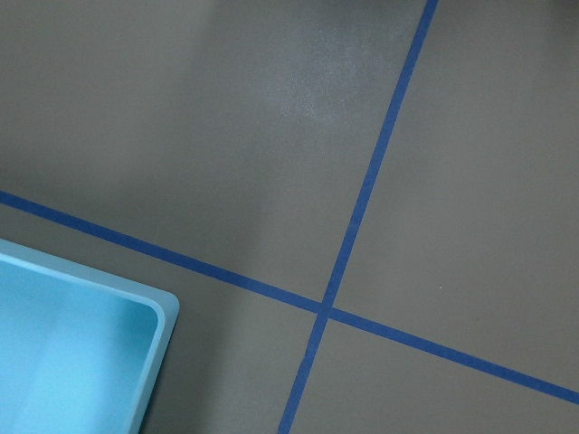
Find the distance between the point at x=489, y=33 and the camera.
Estimated at 39.4 centimeters.
What distance is there between the point at x=81, y=309 and the point at x=453, y=318?
Around 32.4 centimeters.
Find the depth of the point at x=465, y=219.
Its depth is about 38.0 centimeters.
What's the camera depth reading for the point at x=81, y=309?
35.4 centimeters or so.
depth from camera for the point at x=246, y=392
It's about 35.8 centimeters away.
Give me the depth of the point at x=185, y=387.
Looks like 35.5 centimeters.
